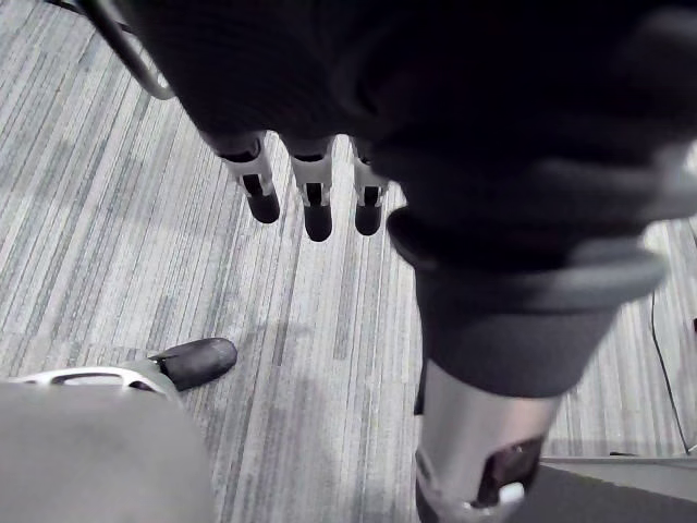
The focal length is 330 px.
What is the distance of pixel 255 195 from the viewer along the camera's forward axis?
173mm

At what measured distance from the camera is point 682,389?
1161 mm

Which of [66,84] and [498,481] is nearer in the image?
[498,481]

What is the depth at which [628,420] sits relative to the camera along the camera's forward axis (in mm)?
996

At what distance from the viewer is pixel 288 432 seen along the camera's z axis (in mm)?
575

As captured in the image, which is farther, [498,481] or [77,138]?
[77,138]

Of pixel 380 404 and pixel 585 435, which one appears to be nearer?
pixel 380 404

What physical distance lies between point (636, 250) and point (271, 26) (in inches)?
3.52

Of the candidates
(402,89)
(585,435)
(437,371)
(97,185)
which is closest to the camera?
(402,89)

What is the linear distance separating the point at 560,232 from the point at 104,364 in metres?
0.623

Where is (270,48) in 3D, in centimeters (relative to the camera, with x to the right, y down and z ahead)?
(-1.8, -4.7, 6.9)

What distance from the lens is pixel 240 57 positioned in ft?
0.240

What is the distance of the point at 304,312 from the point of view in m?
0.626

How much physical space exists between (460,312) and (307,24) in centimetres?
7.0

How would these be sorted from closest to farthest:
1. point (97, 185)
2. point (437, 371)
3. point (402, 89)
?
point (402, 89) → point (437, 371) → point (97, 185)

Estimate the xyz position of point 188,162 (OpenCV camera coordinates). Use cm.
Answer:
(-30.9, -20.3, 60.7)

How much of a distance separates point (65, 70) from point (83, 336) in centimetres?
46.6

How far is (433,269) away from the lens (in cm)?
8.2

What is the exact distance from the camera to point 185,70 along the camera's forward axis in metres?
0.080

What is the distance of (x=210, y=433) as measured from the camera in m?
0.530

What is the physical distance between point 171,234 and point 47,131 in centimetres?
25.7

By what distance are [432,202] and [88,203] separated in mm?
659

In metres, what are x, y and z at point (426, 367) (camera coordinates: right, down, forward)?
(0.023, 0.031, 0.109)
